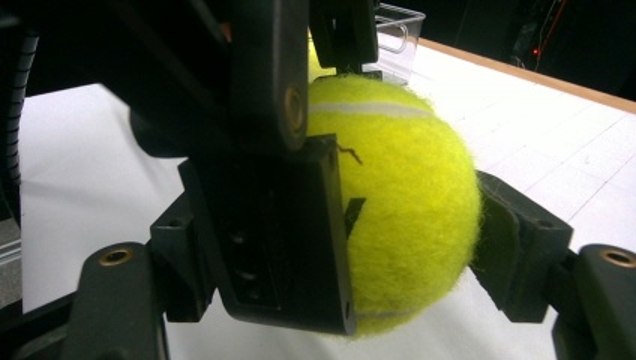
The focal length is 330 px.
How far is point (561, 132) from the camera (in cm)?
29.2
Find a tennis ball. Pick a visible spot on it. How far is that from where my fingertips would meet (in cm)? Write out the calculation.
Where the fingertips would meet: pixel (343, 198), depth ≈ 11.2 cm
Tennis ball: pixel (407, 168), depth ≈ 5.5 cm
Ahead = object depth - fingertip depth = 5.5 - 11.2 = -5.7 cm
Right of the fingertips ≈ 0.6 cm
Down from the fingertips ≈ -0.8 cm
Straight-line distance = √(ahead² + right² + down²) = √((-5.7)² + 0.6² + (-0.8)²) = 5.8 cm
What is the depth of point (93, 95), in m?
0.33
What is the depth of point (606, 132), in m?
0.29
